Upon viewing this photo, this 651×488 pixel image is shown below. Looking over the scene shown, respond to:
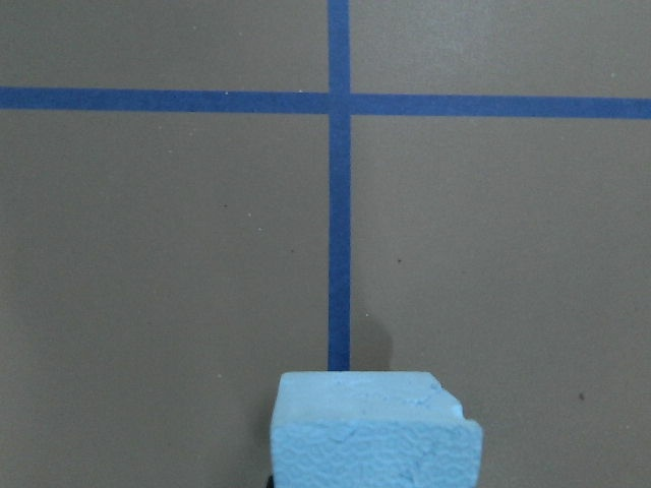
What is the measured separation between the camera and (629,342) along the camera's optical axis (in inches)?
8.57

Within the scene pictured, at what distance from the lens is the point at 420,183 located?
8.49 inches

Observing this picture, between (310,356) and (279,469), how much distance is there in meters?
0.079

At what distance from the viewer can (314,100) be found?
0.703 ft

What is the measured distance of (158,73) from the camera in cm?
21.1

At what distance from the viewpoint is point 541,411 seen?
215mm

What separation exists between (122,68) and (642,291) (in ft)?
0.850

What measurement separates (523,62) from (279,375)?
18.3 centimetres

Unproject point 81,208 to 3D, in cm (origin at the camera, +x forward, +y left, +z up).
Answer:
(20.8, 10.7, 1.5)

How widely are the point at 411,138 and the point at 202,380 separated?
14.4 cm

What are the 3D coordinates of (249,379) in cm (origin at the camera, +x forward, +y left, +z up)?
(20.9, 3.3, -6.0)

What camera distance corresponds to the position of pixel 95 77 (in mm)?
210

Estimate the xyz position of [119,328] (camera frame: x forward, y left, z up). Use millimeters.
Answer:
(207, 90, -38)

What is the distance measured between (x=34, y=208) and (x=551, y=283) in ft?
0.771

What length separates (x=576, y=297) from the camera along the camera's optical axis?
21.7 cm

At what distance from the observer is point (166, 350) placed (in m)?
0.208

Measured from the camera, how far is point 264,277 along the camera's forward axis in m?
0.211
